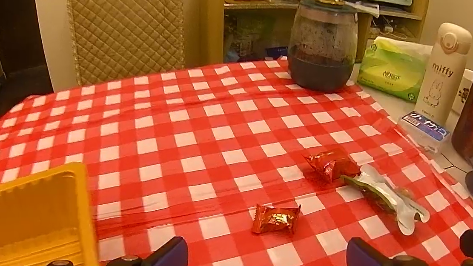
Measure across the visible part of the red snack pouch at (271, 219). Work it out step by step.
True size ≈ 4.3 cm
Edges: (254, 219), (296, 220)
Size in the image = √((296 - 254)² + (220 - 219)²) = 42 px
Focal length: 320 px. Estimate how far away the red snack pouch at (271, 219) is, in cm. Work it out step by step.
Depth = focal length × true size / size in the image = 320 × 4.3 / 42 = 32.8 cm
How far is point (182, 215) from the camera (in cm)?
32.6
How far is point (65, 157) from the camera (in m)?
0.382
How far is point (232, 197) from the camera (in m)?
0.351
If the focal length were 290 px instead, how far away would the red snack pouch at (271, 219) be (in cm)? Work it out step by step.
Depth = focal length × true size / size in the image = 290 × 4.3 / 42 = 29.7 cm
